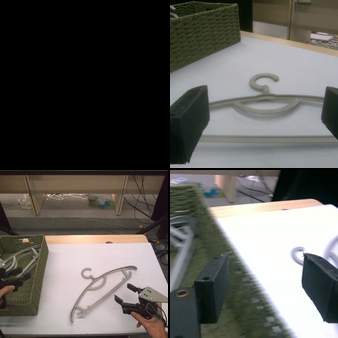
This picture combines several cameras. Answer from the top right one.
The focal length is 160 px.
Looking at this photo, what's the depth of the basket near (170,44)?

37 centimetres.

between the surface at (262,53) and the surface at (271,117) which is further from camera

The surface at (262,53).

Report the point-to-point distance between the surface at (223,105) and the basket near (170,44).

21 centimetres.

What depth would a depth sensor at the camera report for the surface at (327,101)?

10 centimetres.

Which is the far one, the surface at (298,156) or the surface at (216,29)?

The surface at (216,29).

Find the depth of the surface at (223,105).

29 centimetres.

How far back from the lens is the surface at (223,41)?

49 centimetres.

